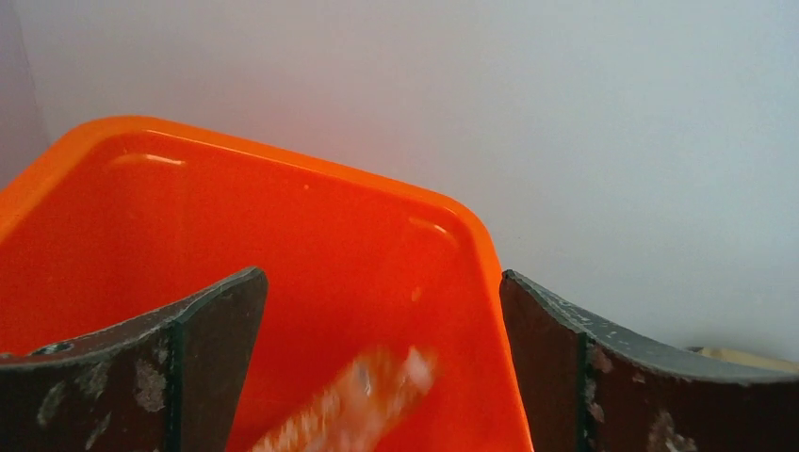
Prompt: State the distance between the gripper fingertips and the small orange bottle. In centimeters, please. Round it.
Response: Close to 18 centimeters.

